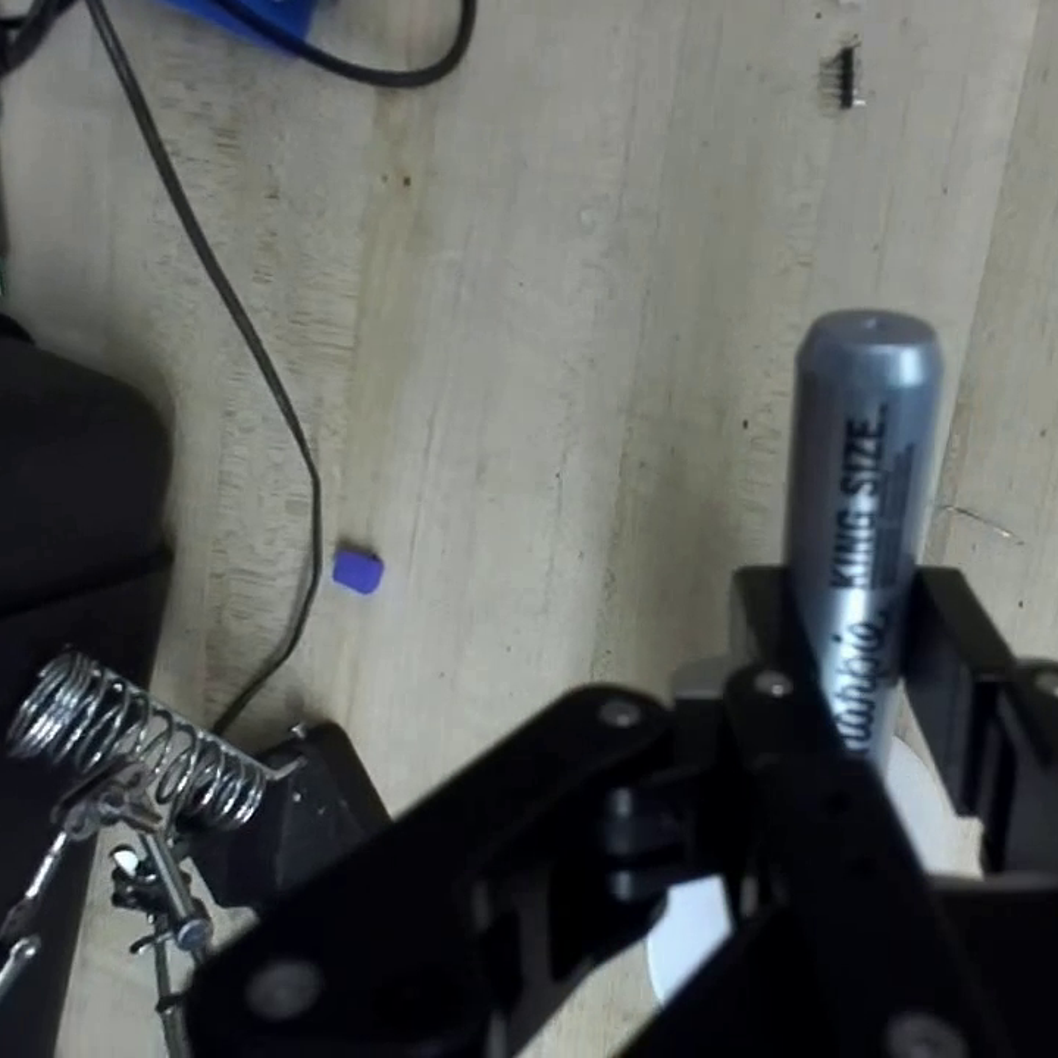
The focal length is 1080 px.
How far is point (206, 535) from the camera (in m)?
0.37
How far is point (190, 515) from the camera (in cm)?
36.7
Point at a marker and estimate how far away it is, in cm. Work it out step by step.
Position in the image: (866, 456)
Endpoints: (787, 529), (923, 538)
Size in pixels = √((923 - 787)² + (538 - 529)²) = 136 px
True size ≈ 2.0 cm
Depth = focal length × true size / size in pixels = 1080 × 2.0 / 136 = 15.9 cm
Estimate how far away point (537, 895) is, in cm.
10.1
